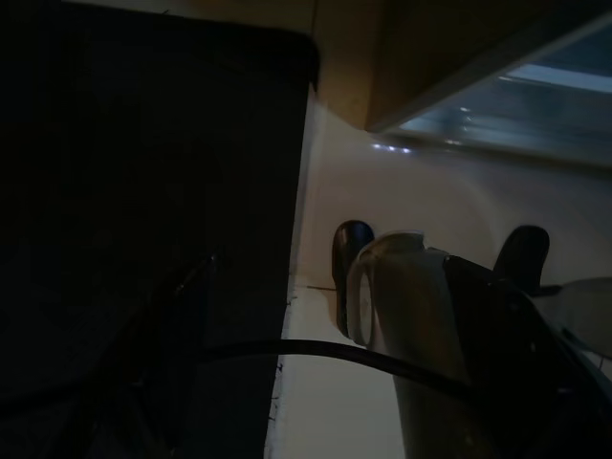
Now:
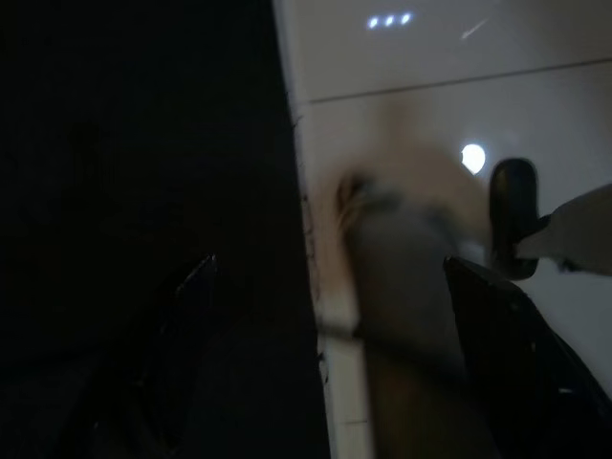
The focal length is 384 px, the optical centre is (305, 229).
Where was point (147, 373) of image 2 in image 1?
on the gripper
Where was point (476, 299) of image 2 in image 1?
on the gripper
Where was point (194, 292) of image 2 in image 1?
on the gripper
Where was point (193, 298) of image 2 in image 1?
on the gripper
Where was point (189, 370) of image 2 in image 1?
on the gripper
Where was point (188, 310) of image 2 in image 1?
on the gripper
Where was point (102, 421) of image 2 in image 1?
on the gripper
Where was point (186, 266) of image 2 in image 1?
on the gripper
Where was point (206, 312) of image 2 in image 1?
on the gripper
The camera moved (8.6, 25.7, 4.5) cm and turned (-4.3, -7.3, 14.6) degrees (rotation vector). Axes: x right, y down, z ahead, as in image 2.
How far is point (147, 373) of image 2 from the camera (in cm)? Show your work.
Match in image 1: it moves with the camera, so can't triangulate
Estimated depth ≈ 6.9 cm
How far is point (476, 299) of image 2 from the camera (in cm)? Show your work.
Match in image 1: it moves with the camera, so can't triangulate
Estimated depth ≈ 9.4 cm
